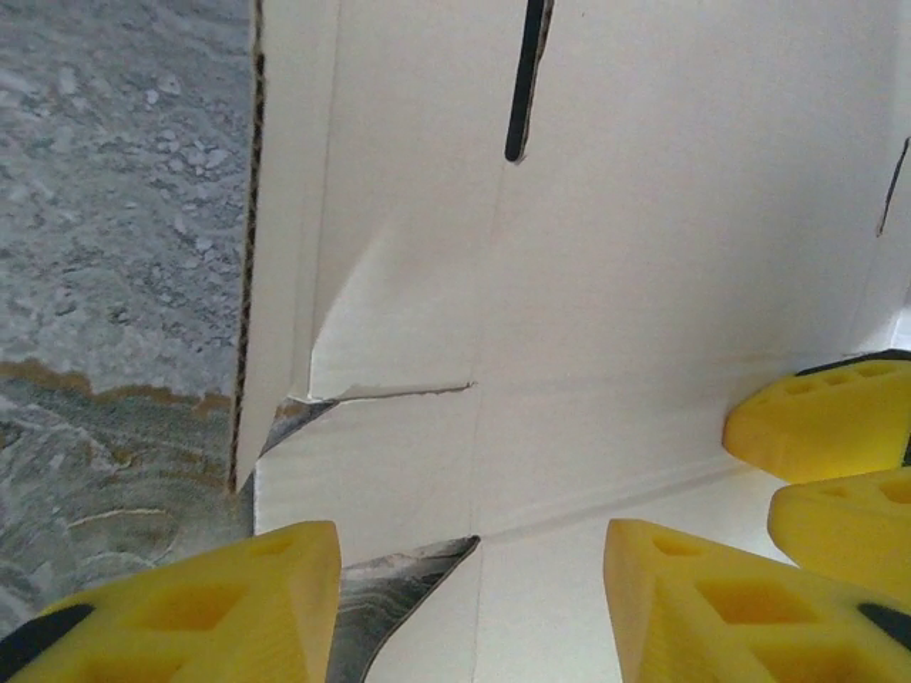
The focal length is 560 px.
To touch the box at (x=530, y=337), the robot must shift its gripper two centimetres to the right, one centimetre up and six centimetres forward.
